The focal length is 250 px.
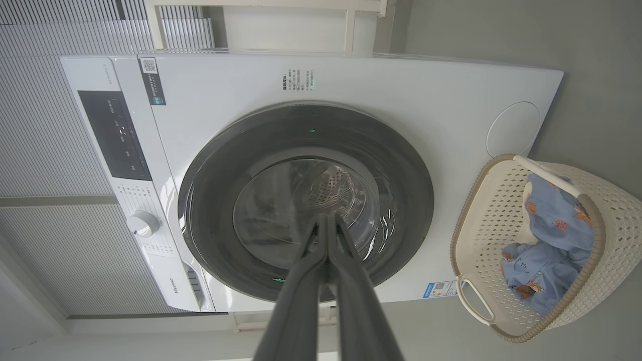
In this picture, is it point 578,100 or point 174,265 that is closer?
point 578,100

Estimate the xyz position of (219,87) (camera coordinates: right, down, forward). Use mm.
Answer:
(-153, -170, 378)

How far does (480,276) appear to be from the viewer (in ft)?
1.742

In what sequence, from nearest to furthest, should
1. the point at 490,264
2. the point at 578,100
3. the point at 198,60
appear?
the point at 198,60, the point at 578,100, the point at 490,264

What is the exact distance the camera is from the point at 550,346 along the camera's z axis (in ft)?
1.522

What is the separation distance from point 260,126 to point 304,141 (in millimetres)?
72

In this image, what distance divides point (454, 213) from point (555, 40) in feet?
1.236

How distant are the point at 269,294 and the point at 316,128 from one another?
1.353 feet

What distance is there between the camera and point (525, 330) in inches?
16.34

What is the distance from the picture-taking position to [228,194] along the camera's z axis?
443mm

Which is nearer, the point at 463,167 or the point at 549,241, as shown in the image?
the point at 549,241

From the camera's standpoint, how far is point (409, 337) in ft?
3.544

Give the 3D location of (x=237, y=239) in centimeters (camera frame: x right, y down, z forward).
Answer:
(-17.1, 8.5, 52.1)

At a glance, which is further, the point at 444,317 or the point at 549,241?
the point at 444,317

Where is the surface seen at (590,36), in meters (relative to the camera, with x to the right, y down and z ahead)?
(0.450, -0.269, 0.379)

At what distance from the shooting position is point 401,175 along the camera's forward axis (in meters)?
0.437

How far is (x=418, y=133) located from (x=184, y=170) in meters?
0.420

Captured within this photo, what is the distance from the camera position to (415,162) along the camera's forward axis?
42.1cm

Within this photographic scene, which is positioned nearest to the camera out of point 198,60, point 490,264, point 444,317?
point 198,60

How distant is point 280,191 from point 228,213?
4.26 inches

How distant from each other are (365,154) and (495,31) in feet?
1.683

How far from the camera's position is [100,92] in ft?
1.197

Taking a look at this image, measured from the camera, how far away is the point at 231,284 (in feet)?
1.806
